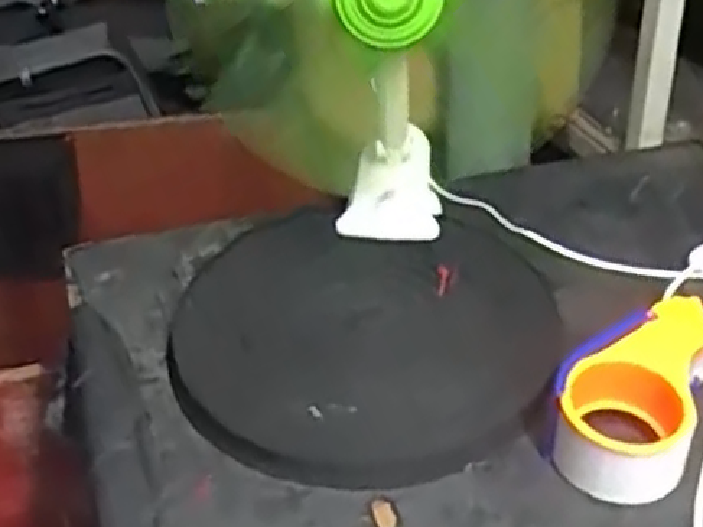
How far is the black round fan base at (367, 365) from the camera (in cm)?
68.9
